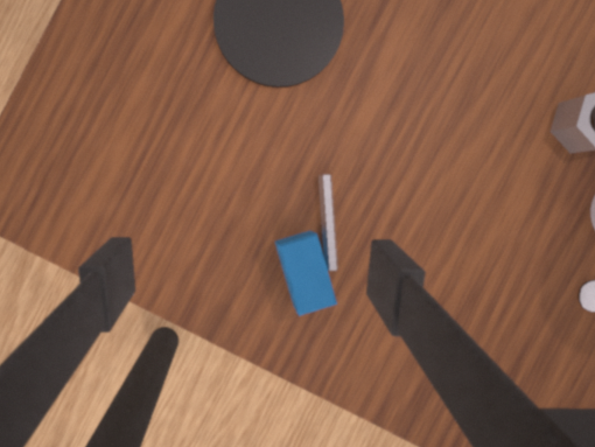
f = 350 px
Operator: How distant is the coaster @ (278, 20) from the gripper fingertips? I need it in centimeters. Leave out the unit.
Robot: 18
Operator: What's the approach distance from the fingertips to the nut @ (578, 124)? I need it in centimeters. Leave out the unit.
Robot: 11
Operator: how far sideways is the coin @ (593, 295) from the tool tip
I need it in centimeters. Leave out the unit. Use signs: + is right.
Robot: +25
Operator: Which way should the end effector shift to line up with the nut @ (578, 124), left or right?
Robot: right
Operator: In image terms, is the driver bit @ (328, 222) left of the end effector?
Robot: nope
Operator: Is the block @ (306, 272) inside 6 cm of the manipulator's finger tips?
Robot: nope
